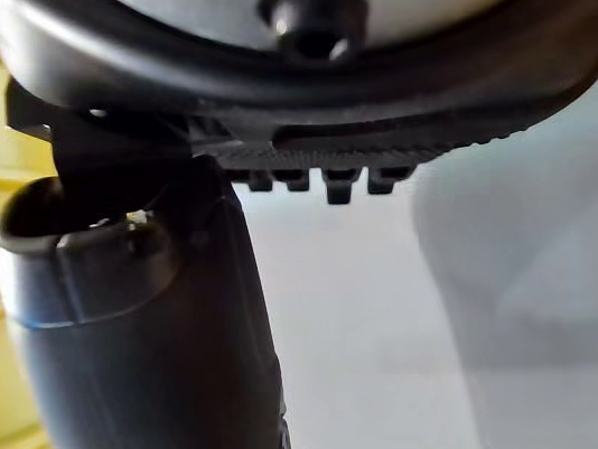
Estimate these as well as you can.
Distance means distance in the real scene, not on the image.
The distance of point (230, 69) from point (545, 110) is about 6.7 centimetres.
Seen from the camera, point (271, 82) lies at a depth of 6.4 centimetres.
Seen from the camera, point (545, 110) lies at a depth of 7.5 centimetres.
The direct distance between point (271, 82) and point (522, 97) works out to 5.0 centimetres.
